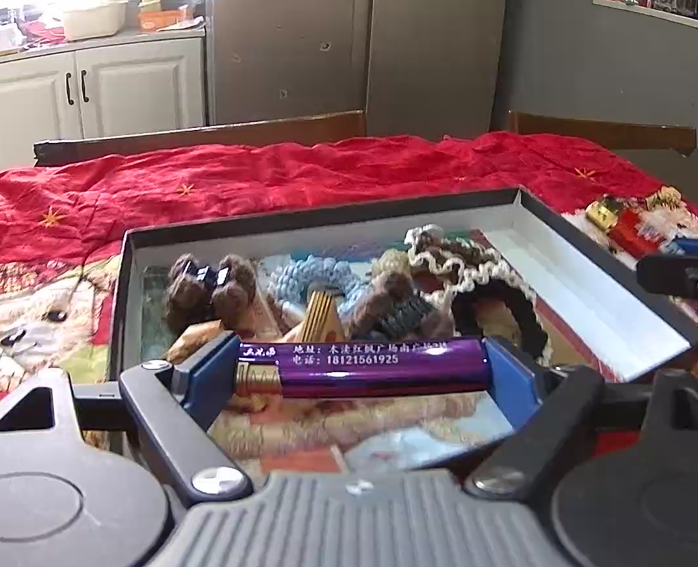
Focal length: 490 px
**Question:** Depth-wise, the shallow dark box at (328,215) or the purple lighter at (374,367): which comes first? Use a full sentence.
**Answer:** In this photo, of the shallow dark box at (328,215) and the purple lighter at (374,367), the one closer to the camera is the purple lighter.

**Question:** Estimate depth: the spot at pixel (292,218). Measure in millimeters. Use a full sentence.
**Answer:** The camera sees the spot at pixel (292,218) at a depth of 340 mm.

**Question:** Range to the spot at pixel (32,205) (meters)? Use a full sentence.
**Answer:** From the viewpoint of this photo, the spot at pixel (32,205) is 0.386 m away.

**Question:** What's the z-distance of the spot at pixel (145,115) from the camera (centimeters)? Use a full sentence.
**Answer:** Measured from the camera, the spot at pixel (145,115) is 150.2 cm away.

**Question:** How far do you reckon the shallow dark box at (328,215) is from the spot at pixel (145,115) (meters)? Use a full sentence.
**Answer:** The spot at pixel (145,115) lies at a distance from the shallow dark box at (328,215) of about 1.445 m.

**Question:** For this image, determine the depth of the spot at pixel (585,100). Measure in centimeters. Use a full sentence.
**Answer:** From the viewpoint of this photo, the spot at pixel (585,100) is 119.3 cm away.

